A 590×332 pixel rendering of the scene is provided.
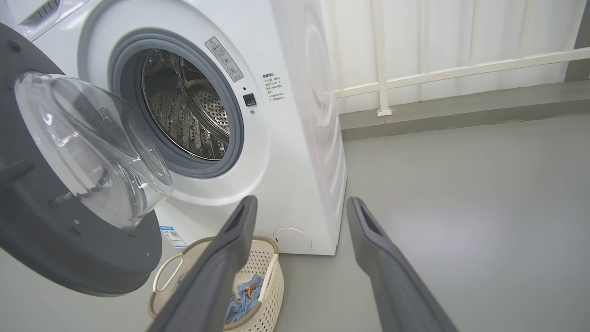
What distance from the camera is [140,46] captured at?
0.422 meters

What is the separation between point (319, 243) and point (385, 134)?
0.763m

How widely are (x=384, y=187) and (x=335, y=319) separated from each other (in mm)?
472

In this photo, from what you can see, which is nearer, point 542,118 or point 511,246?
point 511,246

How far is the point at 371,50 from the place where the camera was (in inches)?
41.41

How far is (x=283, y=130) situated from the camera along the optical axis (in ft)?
1.418

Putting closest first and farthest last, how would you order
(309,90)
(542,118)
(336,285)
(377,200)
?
(309,90)
(336,285)
(377,200)
(542,118)

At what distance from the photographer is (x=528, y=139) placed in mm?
817

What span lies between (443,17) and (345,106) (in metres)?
0.559

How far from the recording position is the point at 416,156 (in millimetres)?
925

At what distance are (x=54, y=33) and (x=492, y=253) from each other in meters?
1.057

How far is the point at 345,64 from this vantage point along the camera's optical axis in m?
1.119

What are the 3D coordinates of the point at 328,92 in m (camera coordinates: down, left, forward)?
(-0.205, -0.095, 0.639)

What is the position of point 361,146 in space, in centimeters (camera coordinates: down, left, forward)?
(-9.2, -32.6, 111.3)

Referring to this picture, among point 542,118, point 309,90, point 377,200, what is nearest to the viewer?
point 309,90

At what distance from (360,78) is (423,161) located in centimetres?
52.1

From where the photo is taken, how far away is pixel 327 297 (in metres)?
0.528

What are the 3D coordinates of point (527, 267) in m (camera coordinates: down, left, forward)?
(0.215, -0.492, 0.458)

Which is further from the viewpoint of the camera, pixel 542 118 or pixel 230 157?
pixel 542 118

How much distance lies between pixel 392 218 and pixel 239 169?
0.466 meters

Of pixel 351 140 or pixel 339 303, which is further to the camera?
pixel 351 140

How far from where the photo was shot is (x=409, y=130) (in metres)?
1.089

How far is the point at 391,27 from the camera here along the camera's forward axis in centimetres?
99.1
